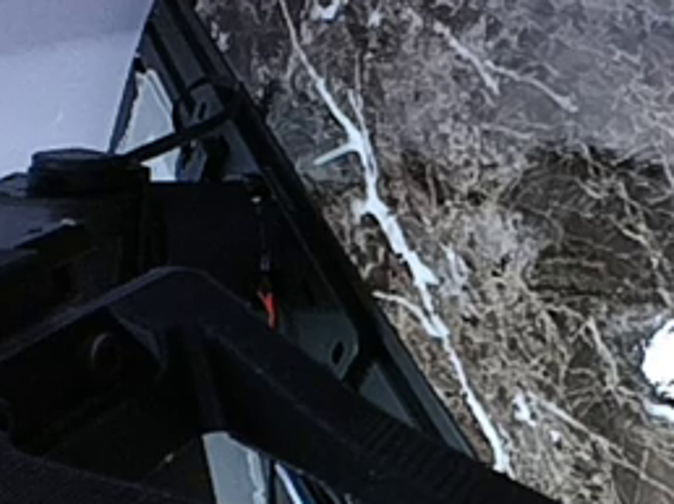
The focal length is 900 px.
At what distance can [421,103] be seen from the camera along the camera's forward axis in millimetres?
353

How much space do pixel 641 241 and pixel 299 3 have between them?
0.757 feet

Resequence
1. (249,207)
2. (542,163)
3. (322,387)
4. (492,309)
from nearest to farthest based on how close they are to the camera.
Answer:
(322,387)
(542,163)
(492,309)
(249,207)

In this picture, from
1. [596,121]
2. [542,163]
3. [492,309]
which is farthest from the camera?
[492,309]

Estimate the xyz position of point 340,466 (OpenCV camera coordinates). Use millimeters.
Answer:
(0, 26, 106)

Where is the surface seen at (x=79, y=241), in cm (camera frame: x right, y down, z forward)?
(-4.1, -0.2, 13.8)

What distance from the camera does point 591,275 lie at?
0.928 ft

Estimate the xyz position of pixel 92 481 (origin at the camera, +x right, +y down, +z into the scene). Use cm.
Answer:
(-2.6, 2.4, 9.1)

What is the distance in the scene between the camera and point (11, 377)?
4.26 inches

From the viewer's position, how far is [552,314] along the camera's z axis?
0.297 meters

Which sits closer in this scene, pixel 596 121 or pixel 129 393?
pixel 129 393

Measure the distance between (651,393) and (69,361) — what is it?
0.201m

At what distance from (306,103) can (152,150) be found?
115mm

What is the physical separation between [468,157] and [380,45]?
76mm

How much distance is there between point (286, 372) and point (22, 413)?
35 mm

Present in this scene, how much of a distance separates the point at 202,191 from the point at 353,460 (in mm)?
324

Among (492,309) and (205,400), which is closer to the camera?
(205,400)

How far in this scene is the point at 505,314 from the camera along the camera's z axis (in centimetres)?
31.7

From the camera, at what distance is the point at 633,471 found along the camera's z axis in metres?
0.270

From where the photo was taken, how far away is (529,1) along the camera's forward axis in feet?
0.993

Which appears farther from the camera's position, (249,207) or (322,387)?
(249,207)

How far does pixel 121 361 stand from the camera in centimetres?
12.1

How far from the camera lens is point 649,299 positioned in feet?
0.865
